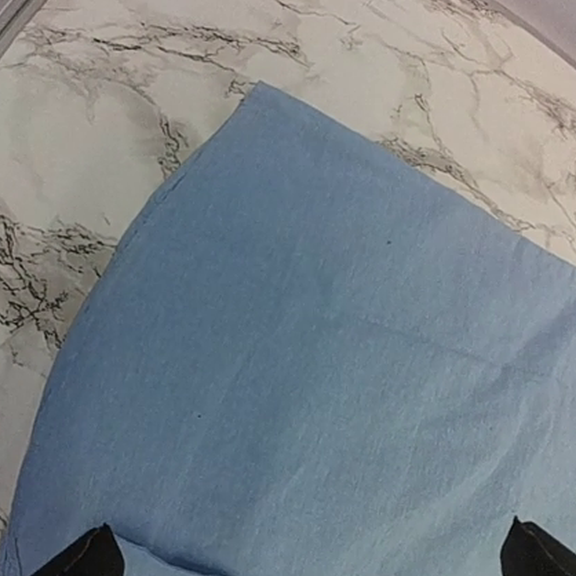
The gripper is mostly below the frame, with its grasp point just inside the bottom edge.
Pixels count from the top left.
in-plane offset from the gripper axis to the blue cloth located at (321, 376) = right by 0.6 centimeters; down by 3.8 centimeters
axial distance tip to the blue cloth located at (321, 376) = 13.9 centimeters
